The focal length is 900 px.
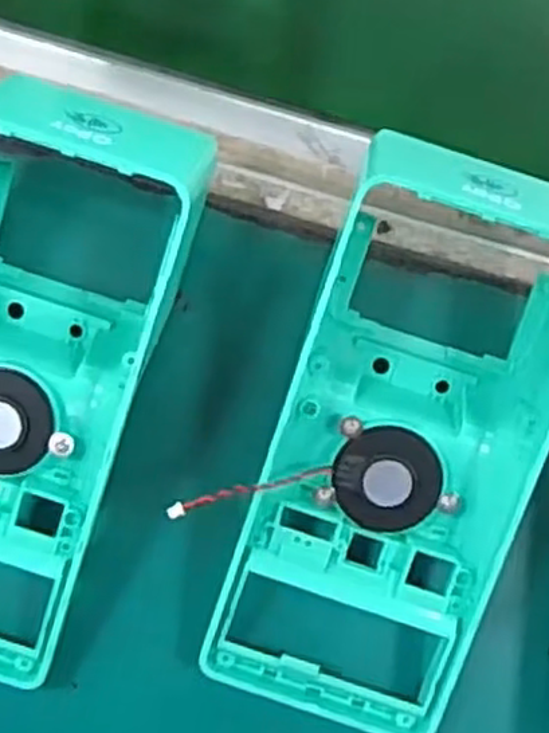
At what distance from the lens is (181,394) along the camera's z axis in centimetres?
32.2

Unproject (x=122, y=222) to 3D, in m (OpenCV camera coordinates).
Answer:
(-0.055, -0.053, 0.321)

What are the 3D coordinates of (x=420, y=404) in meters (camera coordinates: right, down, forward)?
(0.050, 0.012, 0.311)

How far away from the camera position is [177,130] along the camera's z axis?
11.55 inches

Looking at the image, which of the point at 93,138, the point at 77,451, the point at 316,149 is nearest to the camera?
the point at 93,138

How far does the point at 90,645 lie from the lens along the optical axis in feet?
1.024

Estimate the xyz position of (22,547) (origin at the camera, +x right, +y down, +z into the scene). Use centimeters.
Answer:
(-8.1, 5.7, 29.6)

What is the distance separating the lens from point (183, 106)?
0.335 metres

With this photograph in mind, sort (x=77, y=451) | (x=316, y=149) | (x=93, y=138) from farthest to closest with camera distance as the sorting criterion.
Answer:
(x=316, y=149), (x=77, y=451), (x=93, y=138)

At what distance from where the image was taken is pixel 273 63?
339 mm

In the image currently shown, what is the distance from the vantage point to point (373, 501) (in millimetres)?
297

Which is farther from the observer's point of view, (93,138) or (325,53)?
(325,53)

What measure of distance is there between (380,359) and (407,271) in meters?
0.036

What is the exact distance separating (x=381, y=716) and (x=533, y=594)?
0.065m

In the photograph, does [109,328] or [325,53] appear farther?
[325,53]

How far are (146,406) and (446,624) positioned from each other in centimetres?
12.4

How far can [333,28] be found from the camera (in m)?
0.347

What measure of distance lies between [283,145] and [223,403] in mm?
100

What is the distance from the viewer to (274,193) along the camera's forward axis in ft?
1.089

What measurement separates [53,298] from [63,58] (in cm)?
9.5

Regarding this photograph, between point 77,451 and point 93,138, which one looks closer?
point 93,138

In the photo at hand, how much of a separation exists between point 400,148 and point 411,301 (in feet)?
0.184

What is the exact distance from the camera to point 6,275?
312 millimetres
